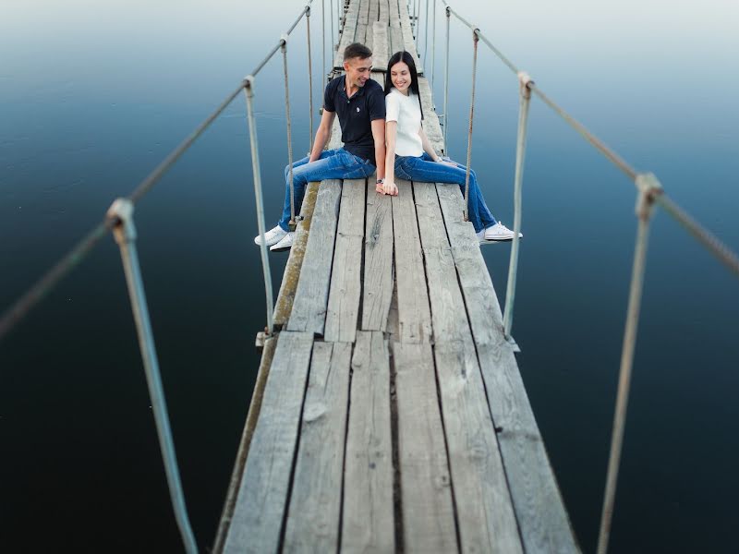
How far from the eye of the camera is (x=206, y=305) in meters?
4.44

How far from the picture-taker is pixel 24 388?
372 centimetres

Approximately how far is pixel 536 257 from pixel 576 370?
4.49 ft

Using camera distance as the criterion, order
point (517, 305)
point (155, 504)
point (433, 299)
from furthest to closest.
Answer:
point (517, 305) > point (155, 504) > point (433, 299)

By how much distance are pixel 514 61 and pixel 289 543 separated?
27.6ft

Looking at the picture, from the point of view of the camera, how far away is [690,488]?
3.17 m

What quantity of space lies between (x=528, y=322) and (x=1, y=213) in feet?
12.7

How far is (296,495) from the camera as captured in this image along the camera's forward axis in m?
1.75

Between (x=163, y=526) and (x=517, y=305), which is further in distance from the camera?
(x=517, y=305)

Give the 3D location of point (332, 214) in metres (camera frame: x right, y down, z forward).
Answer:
(-0.16, -0.27, 3.17)

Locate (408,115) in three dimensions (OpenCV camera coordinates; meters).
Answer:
(0.18, -0.73, 3.34)

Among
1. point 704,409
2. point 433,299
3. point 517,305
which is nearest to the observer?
point 433,299

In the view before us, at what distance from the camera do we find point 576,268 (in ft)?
16.6

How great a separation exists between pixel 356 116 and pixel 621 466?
2.01 meters

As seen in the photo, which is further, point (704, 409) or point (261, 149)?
point (261, 149)

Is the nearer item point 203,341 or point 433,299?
point 433,299

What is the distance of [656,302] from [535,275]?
0.80m

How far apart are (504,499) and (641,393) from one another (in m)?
2.29

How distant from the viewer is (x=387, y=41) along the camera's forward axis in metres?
5.90

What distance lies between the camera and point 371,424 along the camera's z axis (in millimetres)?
1979

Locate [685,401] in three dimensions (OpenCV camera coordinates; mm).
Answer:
(1600, 628, 3707)

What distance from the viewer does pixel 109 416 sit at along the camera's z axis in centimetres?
353

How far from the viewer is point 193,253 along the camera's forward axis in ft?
16.3
